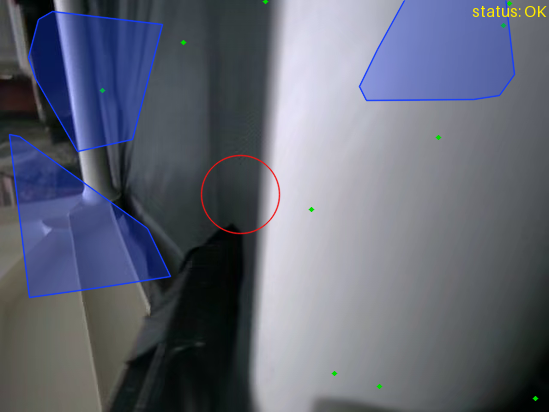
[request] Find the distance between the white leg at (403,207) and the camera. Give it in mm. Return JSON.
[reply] {"result_mm": 71}
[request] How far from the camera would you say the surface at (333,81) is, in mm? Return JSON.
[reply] {"result_mm": 80}
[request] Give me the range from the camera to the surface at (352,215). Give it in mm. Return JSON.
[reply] {"result_mm": 78}
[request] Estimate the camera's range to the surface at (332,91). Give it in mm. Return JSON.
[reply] {"result_mm": 80}
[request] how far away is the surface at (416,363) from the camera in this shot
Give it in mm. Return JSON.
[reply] {"result_mm": 75}
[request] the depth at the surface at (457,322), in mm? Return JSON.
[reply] {"result_mm": 68}
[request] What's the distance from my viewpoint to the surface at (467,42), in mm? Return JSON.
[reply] {"result_mm": 63}
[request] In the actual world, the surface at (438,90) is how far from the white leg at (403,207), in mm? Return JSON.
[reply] {"result_mm": 24}
